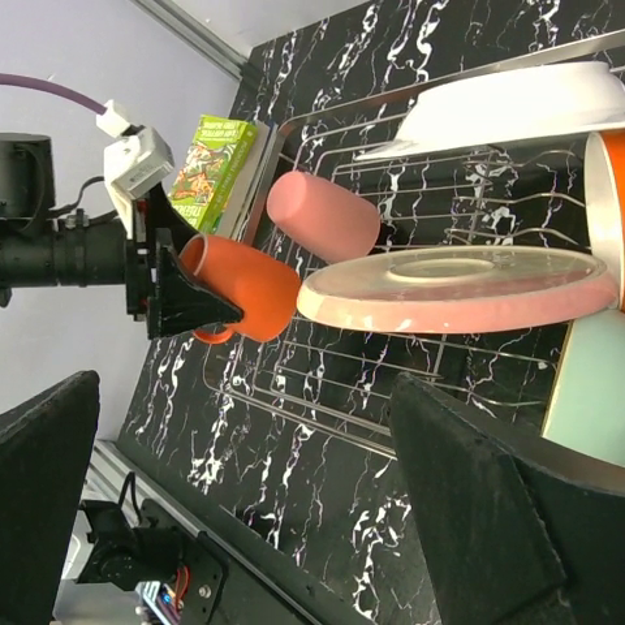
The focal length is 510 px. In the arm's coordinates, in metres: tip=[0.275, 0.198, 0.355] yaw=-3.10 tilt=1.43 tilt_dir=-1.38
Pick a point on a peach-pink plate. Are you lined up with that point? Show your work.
Peach-pink plate: at (449, 289)
Going straight down, the gripper lands at: (598, 500)
Gap right in the image ≈ -0.001 m
Gap up in the image ≈ 0.103 m
Image right, in the arm's axes = (cos(yaw), sin(yaw)) = (cos(-3.10), sin(-3.10)) = (-0.999, -0.042)
Image up, in the arm's axes = (-sin(yaw), cos(yaw)) = (0.042, -0.999)
Move = gap right · image right + gap up · image up = -0.001 · (-0.999, -0.042) + 0.103 · (0.042, -0.999) = (0.005, -0.103) m
Target = tip + move = (0.275, 0.198) + (0.005, -0.103) = (0.280, 0.095) m
Length of the move = √(0.005² + (-0.103)²) = 0.103 m
Lined up (within 0.02 m)? 0.103 ≥ 0.02, so no
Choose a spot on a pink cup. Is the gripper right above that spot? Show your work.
Pink cup: at (324, 218)
Going straight down, the gripper lands at: (598, 500)
Gap right in the image ≈ -0.125 m
Gap up in the image ≈ 0.264 m
Image right, in the arm's axes = (cos(yaw), sin(yaw)) = (cos(-3.10), sin(-3.10)) = (-0.999, -0.042)
Image up, in the arm's axes = (-sin(yaw), cos(yaw)) = (0.042, -0.999)
Move = gap right · image right + gap up · image up = -0.125 · (-0.999, -0.042) + 0.264 · (0.042, -0.999) = (0.136, -0.258) m
Target = tip + move = (0.275, 0.198) + (0.136, -0.258) = (0.411, -0.060) m
Length of the move = √(0.136² + (-0.258)²) = 0.292 m
Lined up (within 0.02 m)? 0.292 ≥ 0.02, so no
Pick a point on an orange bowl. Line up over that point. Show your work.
Orange bowl: at (620, 159)
Going straight down, the gripper lands at: (598, 500)
Gap right in the image ≈ 0.097 m
Gap up in the image ≈ 0.152 m
Image right, in the arm's axes = (cos(yaw), sin(yaw)) = (cos(-3.10), sin(-3.10)) = (-0.999, -0.042)
Image up, in the arm's axes = (-sin(yaw), cos(yaw)) = (0.042, -0.999)
Move = gap right · image right + gap up · image up = 0.097 · (-0.999, -0.042) + 0.152 · (0.042, -0.999) = (-0.091, -0.156) m
Target = tip + move = (0.275, 0.198) + (-0.091, -0.156) = (0.184, 0.042) m
Length of the move = √((-0.091)² + (-0.156)²) = 0.181 m
Lined up before the move (within 0.02 m)? 0.181 ≥ 0.02, so no
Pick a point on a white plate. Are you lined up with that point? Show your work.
White plate: at (565, 98)
Going straight down, the gripper lands at: (598, 500)
Gap right in the image ≈ 0.088 m (as if seen from straight overhead; perspective puts the point's pixel left of the landing spot)
Gap up in the image ≈ 0.193 m
Image right, in the arm's axes = (cos(yaw), sin(yaw)) = (cos(-3.10), sin(-3.10)) = (-0.999, -0.042)
Image up, in the arm's axes = (-sin(yaw), cos(yaw)) = (0.042, -0.999)
Move = gap right · image right + gap up · image up = 0.088 · (-0.999, -0.042) + 0.193 · (0.042, -0.999) = (-0.080, -0.197) m
Target = tip + move = (0.275, 0.198) + (-0.080, -0.197) = (0.195, 0.001) m
Length of the move = √((-0.080)² + (-0.197)²) = 0.213 m
Lined up (within 0.02 m)? 0.213 ≥ 0.02, so no
